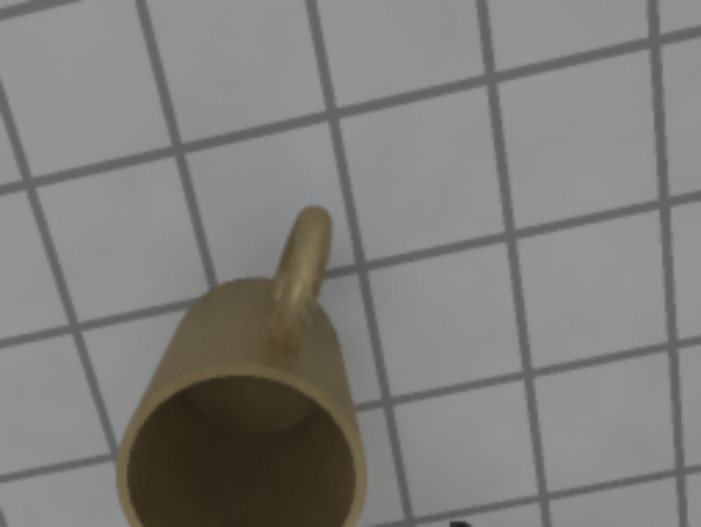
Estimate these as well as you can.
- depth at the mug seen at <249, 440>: 10 in
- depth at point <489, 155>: 10 in
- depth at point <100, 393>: 10 in
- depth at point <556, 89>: 10 in
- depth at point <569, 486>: 12 in
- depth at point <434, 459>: 11 in
